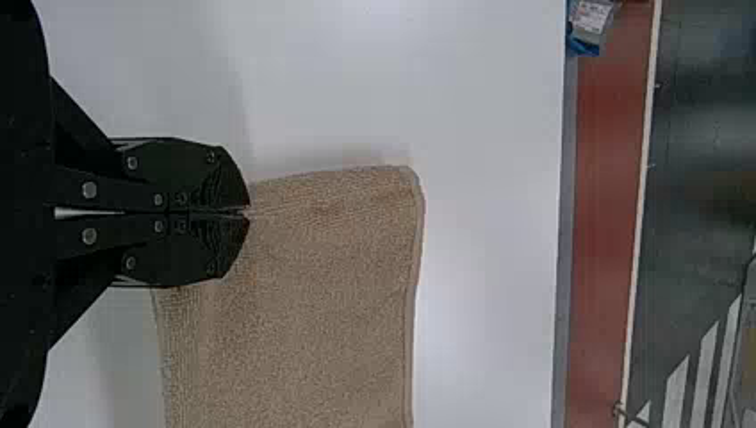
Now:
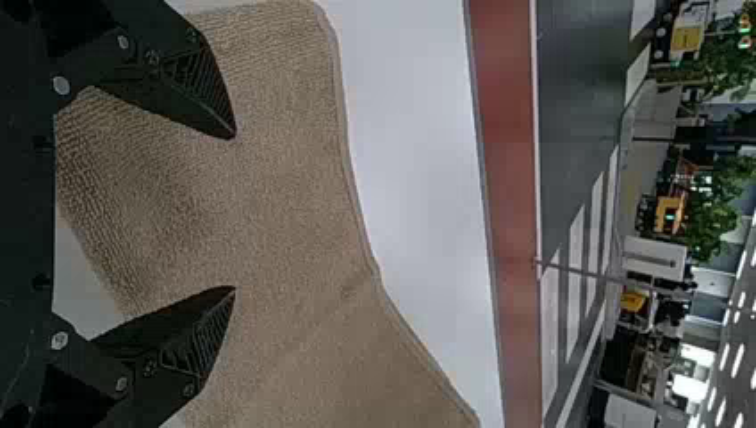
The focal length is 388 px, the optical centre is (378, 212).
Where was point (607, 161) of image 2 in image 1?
[725, 310]
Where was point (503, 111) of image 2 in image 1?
[601, 233]
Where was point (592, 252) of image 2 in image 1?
[696, 418]
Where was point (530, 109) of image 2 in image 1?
[632, 237]
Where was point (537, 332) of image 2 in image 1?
out of view
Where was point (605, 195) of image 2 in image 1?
[719, 350]
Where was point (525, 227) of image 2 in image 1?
[609, 364]
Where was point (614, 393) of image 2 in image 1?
out of view
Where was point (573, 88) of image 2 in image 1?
[687, 222]
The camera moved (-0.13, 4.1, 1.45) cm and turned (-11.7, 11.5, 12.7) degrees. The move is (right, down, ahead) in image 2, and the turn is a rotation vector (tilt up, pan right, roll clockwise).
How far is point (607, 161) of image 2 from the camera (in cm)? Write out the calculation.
In image 1: (725, 310)
Lens distortion: small
Without the rotation = (725, 310) rotated by (11.7, -11.5, -12.7) degrees = (605, 163)
Parallax in x = 605 - 607 = -2 px, too small to triangulate
Depth by eye: about 522.9 cm
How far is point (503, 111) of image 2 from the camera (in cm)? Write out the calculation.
In image 1: (601, 233)
Lens distortion: small
Without the rotation = (601, 233) rotated by (11.7, -11.5, -12.7) degrees = (502, 117)
Parallax in y = 117 - 111 = 6 px, too small to triangulate
Depth by eye: about 248.6 cm
